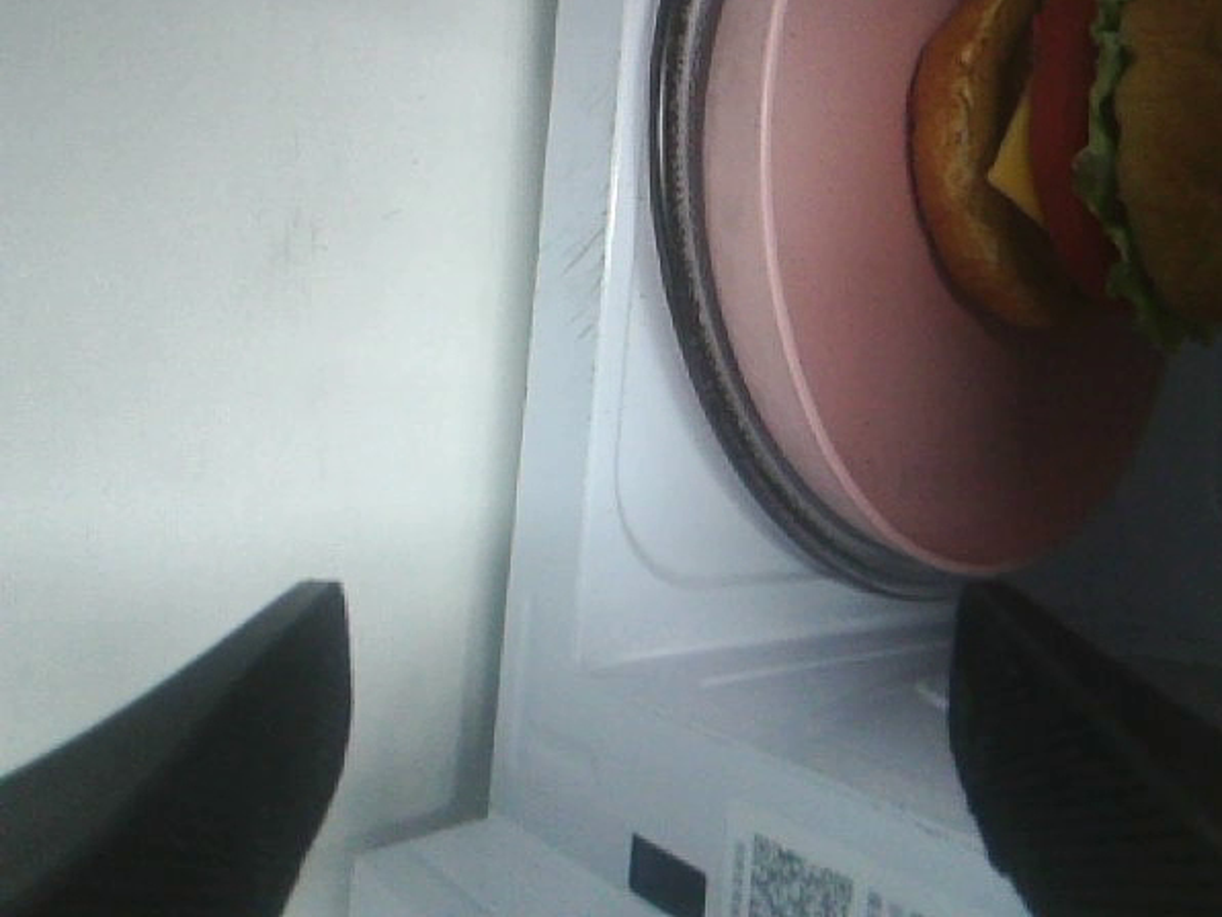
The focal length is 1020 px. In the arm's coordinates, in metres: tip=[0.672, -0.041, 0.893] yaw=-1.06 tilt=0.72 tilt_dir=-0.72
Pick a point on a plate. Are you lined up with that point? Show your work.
Plate: pixel (903, 364)
Where the gripper would land, going straight down: (232, 451)
Offset right in the picture ≈ 0.157 m
Offset up in the picture ≈ 0.015 m
Picture right, in the arm's axes = (cos(yaw), sin(yaw)) = (cos(-1.06), sin(-1.06)) = (0.489, -0.872)
Picture up, in the arm's axes = (-sin(yaw), cos(yaw)) = (0.872, 0.489)
Move = offset right * picture right + offset up * picture up = 0.157 * (0.489, -0.872) + 0.015 * (0.872, 0.489) = (0.090, -0.130) m
New position = tip + move = (0.672, -0.041) + (0.090, -0.130) = (0.762, -0.171) m
Length of the move = sqrt(0.090^2 + (-0.130)^2) = 0.158 m
Lined up (within 0.02 m)? 0.158 >= 0.02, so no
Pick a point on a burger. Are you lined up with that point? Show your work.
Burger: pixel (1087, 136)
Where the gripper would land, going straight down: (232, 451)
Offset right in the picture ≈ 0.162 m
Offset up in the picture ≈ 0.072 m
Picture right, in the arm's axes = (cos(yaw), sin(yaw)) = (cos(-1.06), sin(-1.06)) = (0.489, -0.872)
Picture up, in the arm's axes = (-sin(yaw), cos(yaw)) = (0.872, 0.489)
Move = offset right * picture right + offset up * picture up = 0.162 * (0.489, -0.872) + 0.072 * (0.872, 0.489) = (0.142, -0.106) m
New position = tip + move = (0.672, -0.041) + (0.142, -0.106) = (0.814, -0.147) m
Length of the move = sqrt(0.142^2 + (-0.106)^2) = 0.177 m
Lined up (within 0.02 m)? 0.177 >= 0.02, so no
